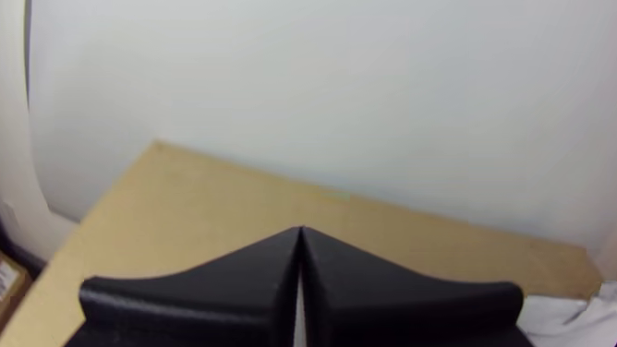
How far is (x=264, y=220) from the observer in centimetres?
50.6

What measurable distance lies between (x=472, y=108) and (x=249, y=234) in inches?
18.21

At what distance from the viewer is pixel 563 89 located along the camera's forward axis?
1.662 ft

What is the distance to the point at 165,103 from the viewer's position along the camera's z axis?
0.558 metres

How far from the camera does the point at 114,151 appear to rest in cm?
61.9

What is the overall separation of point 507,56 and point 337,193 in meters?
0.430

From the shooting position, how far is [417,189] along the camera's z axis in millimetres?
650

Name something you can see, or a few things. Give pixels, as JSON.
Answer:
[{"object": "t-shirt", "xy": [598, 326]}]

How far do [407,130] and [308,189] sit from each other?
21.8 centimetres

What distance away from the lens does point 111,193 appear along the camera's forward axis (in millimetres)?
441

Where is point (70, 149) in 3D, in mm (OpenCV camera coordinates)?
(-578, -49, 620)

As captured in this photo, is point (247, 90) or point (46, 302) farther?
point (247, 90)

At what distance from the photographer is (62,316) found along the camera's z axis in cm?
25.4

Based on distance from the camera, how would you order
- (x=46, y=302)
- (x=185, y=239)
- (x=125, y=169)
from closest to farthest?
1. (x=46, y=302)
2. (x=185, y=239)
3. (x=125, y=169)

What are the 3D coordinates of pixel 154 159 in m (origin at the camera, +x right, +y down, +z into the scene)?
(-0.283, -0.023, 0.543)

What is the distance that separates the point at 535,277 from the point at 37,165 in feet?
4.216

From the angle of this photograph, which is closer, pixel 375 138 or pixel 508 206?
pixel 375 138

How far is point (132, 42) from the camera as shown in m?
0.491
